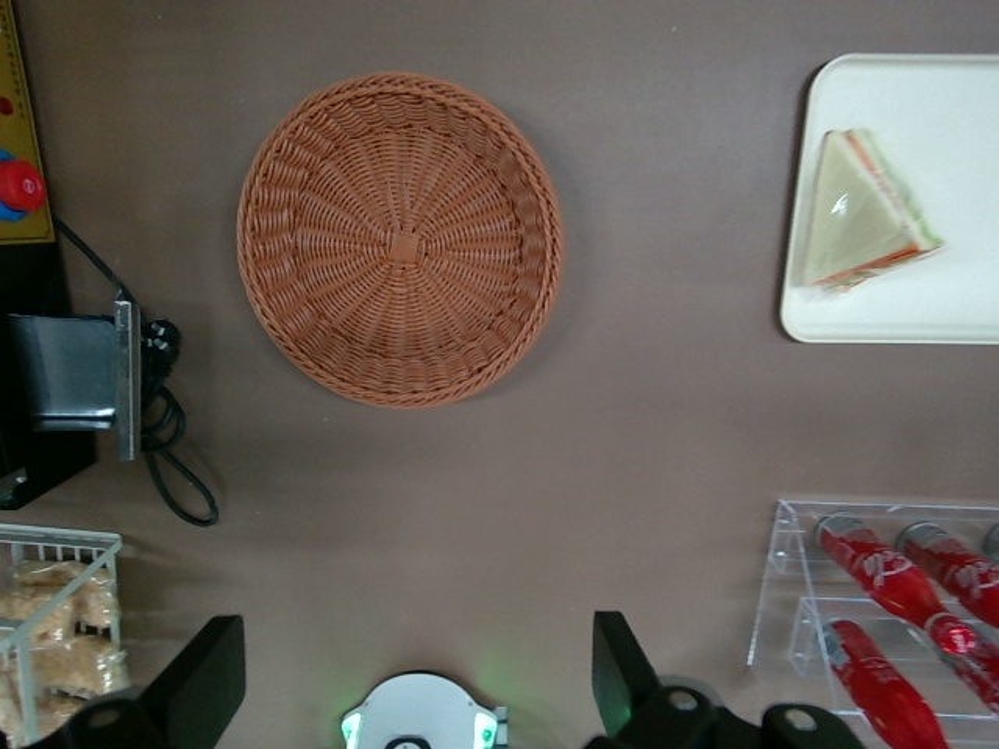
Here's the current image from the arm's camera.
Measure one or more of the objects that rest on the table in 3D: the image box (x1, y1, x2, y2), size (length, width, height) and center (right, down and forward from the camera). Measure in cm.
1. round brown wicker basket: [237, 73, 563, 407]; [28.4, 28.0, 5.7]; [-8.9, -11.8, 56.9] cm

